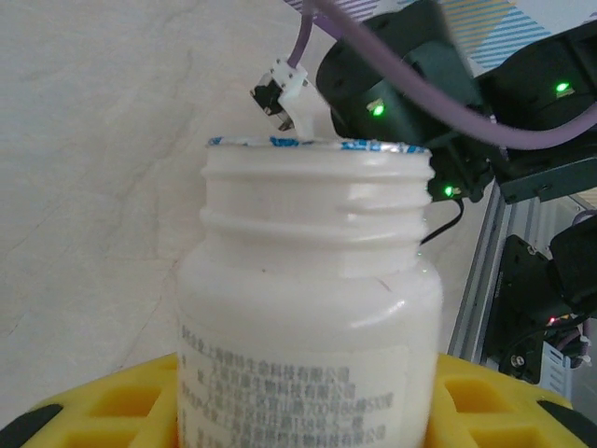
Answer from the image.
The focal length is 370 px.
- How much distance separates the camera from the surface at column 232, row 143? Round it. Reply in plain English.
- The photo places the surface at column 232, row 143 at a depth of 5 cm.
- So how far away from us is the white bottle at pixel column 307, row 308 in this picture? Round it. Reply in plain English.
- The camera sees the white bottle at pixel column 307, row 308 at a depth of 5 cm.
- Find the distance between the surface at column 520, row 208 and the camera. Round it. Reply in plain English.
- The surface at column 520, row 208 lies at roughly 57 cm from the camera.
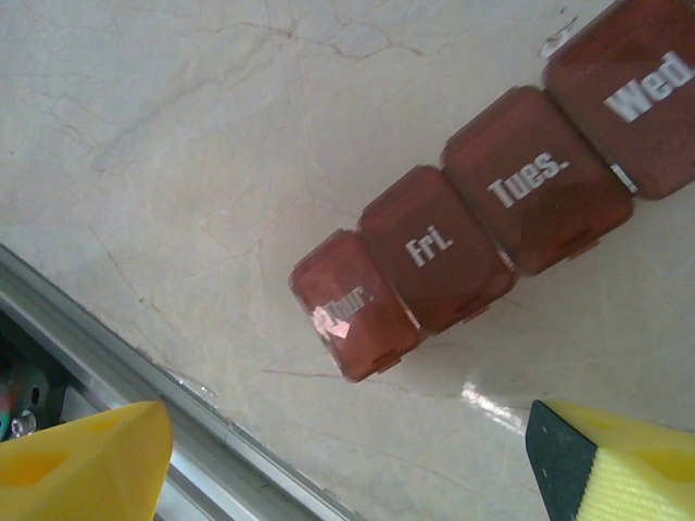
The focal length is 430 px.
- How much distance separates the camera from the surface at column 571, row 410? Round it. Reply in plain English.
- The photo places the surface at column 571, row 410 at a depth of 8 cm.
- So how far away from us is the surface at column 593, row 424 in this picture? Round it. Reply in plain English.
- The camera sees the surface at column 593, row 424 at a depth of 8 cm.
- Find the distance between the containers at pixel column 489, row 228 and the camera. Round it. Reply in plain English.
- The containers at pixel column 489, row 228 lie at roughly 10 cm from the camera.
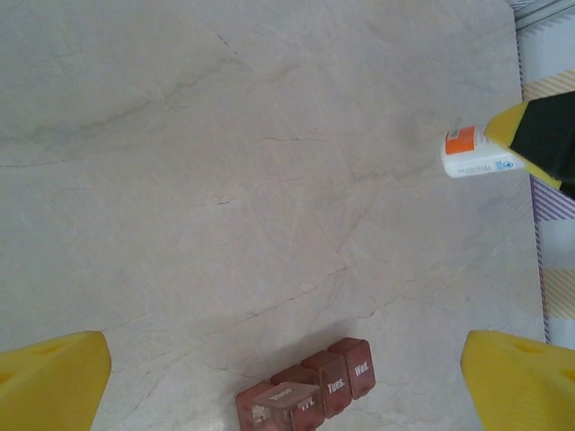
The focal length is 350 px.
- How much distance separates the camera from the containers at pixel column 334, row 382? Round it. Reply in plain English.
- The photo places the containers at pixel column 334, row 382 at a depth of 25 cm.
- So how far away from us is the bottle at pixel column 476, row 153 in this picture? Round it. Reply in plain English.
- The camera sees the bottle at pixel column 476, row 153 at a depth of 31 cm.
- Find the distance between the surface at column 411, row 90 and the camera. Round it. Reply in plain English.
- The surface at column 411, row 90 lies at roughly 39 cm from the camera.
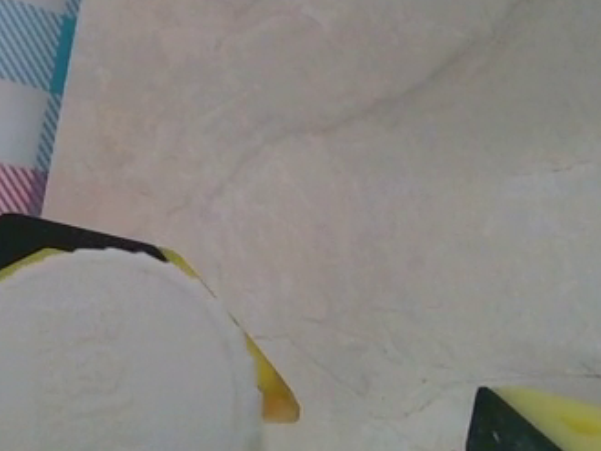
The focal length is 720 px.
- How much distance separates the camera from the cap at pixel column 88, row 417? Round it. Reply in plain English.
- The photo places the cap at pixel column 88, row 417 at a depth of 8 cm.
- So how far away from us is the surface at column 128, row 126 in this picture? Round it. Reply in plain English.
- The camera sees the surface at column 128, row 126 at a depth of 57 cm.
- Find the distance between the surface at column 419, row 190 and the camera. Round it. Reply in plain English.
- The surface at column 419, row 190 lies at roughly 36 cm from the camera.
